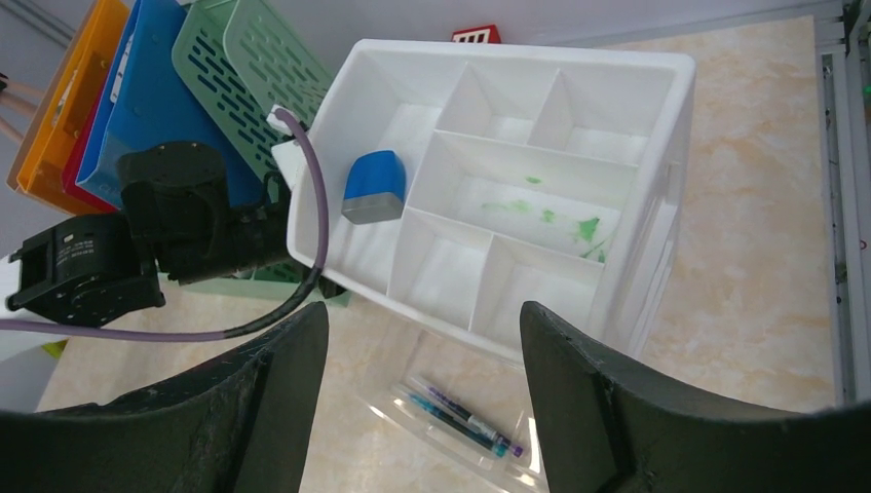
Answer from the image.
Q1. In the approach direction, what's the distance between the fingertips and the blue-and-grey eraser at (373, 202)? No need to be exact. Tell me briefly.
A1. The axial distance from the jaws to the blue-and-grey eraser at (373, 202) is 6 inches.

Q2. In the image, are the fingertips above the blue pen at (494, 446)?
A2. Yes.

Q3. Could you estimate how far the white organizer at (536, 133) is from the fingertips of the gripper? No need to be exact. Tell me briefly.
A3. From the fingertips, the distance to the white organizer at (536, 133) comes to 6 inches.

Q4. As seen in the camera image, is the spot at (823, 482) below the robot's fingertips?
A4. Yes.

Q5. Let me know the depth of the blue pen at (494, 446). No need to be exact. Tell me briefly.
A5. The blue pen at (494, 446) lies at roughly 17 inches from the camera.

